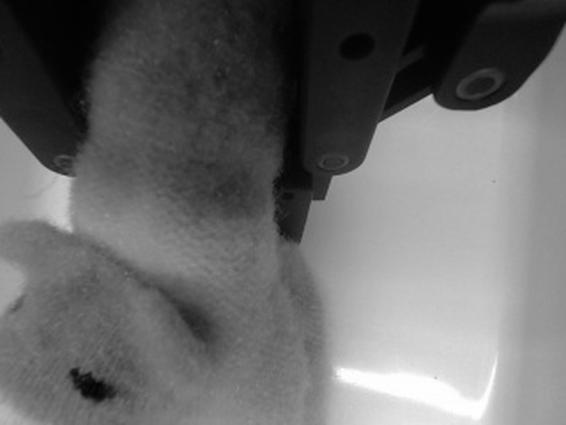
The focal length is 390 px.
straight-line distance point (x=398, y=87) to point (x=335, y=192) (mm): 69
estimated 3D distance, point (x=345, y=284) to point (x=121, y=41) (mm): 107
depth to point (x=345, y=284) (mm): 140
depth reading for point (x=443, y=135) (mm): 134
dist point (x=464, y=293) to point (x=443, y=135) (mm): 53
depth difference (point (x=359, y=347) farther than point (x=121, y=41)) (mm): 79
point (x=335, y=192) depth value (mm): 140
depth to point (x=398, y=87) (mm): 73
